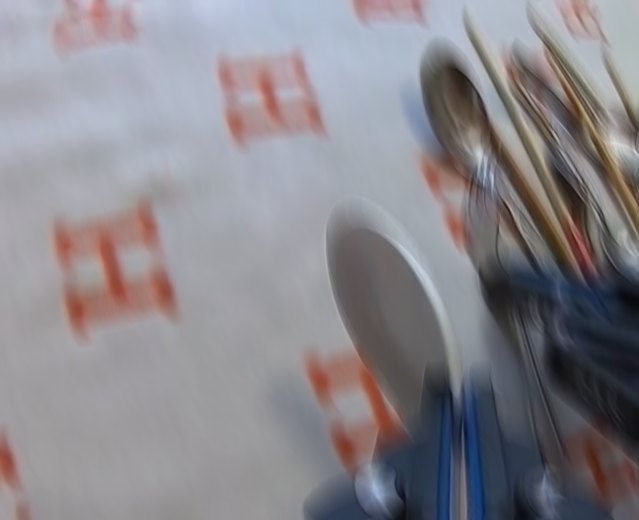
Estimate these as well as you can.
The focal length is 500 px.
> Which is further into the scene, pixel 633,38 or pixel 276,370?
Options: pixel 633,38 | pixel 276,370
pixel 633,38
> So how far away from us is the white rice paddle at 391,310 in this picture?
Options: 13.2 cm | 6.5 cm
13.2 cm
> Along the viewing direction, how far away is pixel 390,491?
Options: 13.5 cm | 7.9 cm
7.9 cm
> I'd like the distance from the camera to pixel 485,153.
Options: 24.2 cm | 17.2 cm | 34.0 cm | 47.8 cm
24.2 cm
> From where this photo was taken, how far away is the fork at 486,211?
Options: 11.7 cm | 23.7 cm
23.7 cm
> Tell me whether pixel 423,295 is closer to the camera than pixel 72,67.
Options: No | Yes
Yes
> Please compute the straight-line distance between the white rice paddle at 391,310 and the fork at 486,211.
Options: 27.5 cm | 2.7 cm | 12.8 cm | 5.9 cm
12.8 cm
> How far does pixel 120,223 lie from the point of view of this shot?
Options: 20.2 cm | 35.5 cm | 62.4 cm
20.2 cm
